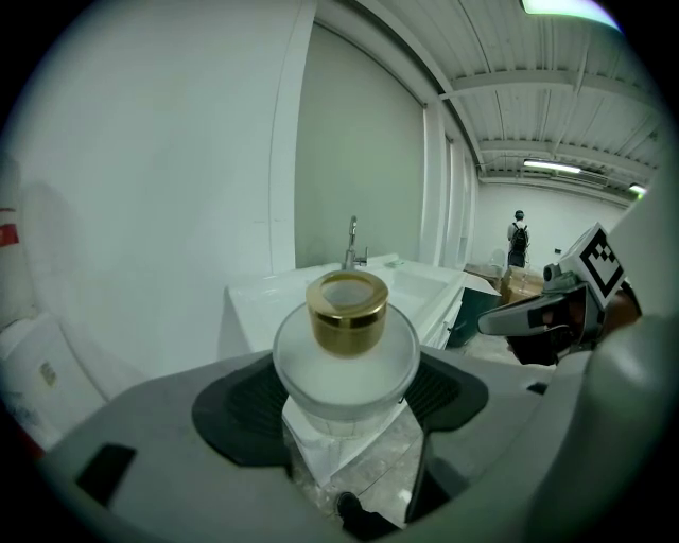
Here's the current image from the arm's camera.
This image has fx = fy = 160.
Which is the closer of the two, pixel x=332, y=153 or pixel x=211, y=338?
pixel x=211, y=338
Which is the closer of the two, pixel x=379, y=241 or pixel x=239, y=177?
pixel x=239, y=177
Which is the closer of the two, pixel x=429, y=189 or pixel x=258, y=277?
pixel x=258, y=277
Tell me how far into the scene pixel x=247, y=283 sits, measured from the camera. In centimeters, please. Leave out the unit.
51.7
